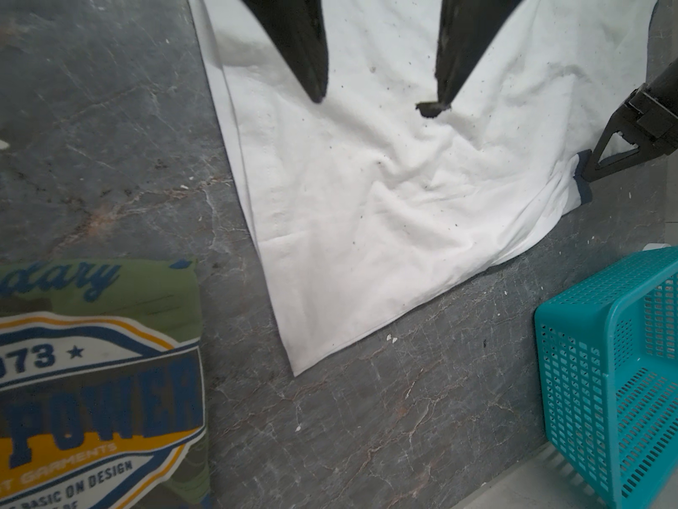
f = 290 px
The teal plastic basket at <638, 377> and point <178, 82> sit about 721 mm from each other.
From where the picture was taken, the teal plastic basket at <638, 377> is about 419 mm away.
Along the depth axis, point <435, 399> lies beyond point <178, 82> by 91 mm.
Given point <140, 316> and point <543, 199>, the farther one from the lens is point <543, 199>.
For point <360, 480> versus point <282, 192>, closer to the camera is point <282, 192>.
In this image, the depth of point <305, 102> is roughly 235 mm.
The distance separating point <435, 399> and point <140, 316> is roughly 275 mm.
